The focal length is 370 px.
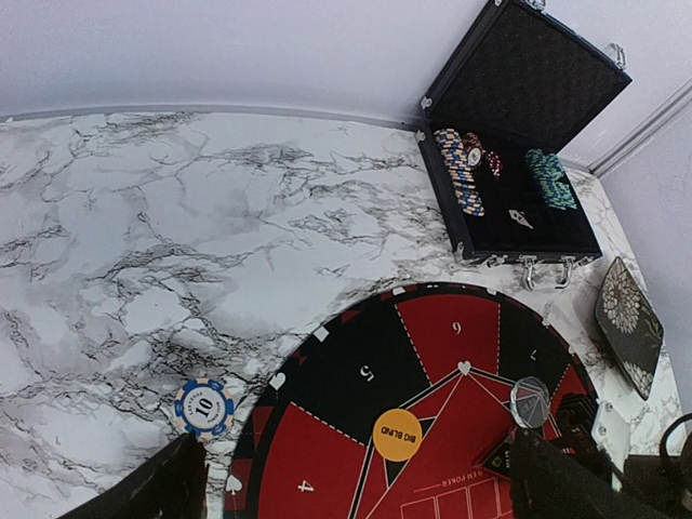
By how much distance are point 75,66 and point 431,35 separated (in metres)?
0.42

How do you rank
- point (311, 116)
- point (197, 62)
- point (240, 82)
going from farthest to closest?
point (311, 116) > point (240, 82) > point (197, 62)

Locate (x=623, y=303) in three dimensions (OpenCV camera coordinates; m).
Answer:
(0.468, 0.063, 0.511)

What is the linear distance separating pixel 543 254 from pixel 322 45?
0.38 m

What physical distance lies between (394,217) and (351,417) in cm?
22.4

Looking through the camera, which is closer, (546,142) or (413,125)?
(413,125)

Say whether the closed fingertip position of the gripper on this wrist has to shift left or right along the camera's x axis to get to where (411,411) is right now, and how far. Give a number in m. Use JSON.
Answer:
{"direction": "right", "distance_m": 0.054}

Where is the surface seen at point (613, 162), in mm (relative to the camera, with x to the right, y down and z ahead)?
(608, -243, 680)

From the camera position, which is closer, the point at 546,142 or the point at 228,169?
the point at 228,169

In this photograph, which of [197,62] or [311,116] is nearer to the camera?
[197,62]

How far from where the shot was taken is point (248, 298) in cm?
31.5

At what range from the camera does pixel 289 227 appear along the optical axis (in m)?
0.36

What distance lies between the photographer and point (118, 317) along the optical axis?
26.6cm

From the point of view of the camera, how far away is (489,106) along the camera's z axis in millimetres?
458

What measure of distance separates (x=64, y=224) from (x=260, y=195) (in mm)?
206

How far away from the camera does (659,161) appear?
0.58 metres

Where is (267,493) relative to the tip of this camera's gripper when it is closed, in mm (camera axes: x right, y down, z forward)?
(-69, 127, 154)

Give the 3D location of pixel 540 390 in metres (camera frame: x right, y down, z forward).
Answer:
(0.219, 0.145, 0.373)

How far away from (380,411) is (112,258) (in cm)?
27.9

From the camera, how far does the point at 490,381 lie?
0.36 m

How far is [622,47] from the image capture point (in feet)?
1.28

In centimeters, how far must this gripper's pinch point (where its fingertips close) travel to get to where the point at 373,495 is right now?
23.1

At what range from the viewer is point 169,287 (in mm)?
293

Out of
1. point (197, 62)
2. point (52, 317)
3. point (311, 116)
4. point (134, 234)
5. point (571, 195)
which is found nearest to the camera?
point (52, 317)

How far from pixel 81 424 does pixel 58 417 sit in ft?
0.07

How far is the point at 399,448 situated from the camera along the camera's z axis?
29.7cm

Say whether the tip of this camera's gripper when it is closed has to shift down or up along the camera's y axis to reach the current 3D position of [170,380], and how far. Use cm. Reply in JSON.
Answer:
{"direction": "down", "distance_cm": 3.9}
